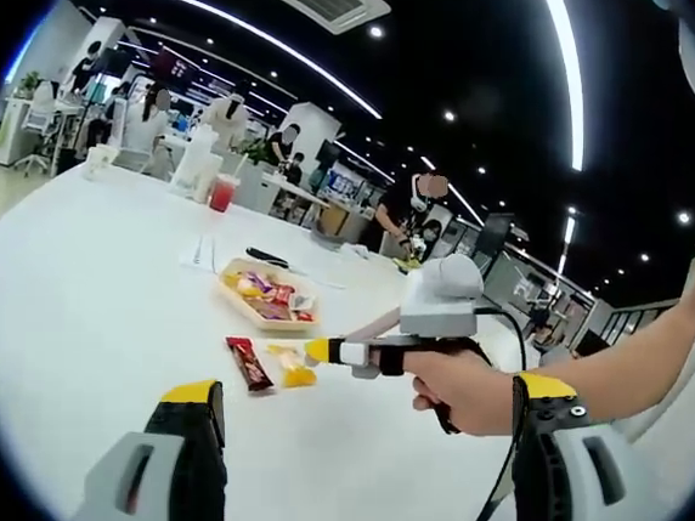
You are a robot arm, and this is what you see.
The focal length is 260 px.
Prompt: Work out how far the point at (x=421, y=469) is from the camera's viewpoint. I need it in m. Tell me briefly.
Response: The camera depth at the point at (x=421, y=469) is 0.238 m.

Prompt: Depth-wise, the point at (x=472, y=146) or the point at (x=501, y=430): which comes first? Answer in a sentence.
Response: Depth-wise, of the point at (x=472, y=146) and the point at (x=501, y=430), the nearer is the point at (x=501, y=430).

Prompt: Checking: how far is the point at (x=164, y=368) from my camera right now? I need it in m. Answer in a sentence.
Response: Judging by eye, the point at (x=164, y=368) is 0.212 m from the camera.

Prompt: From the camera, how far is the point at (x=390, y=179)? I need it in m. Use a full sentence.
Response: The camera's distance to the point at (x=390, y=179) comes out to 5.465 m.

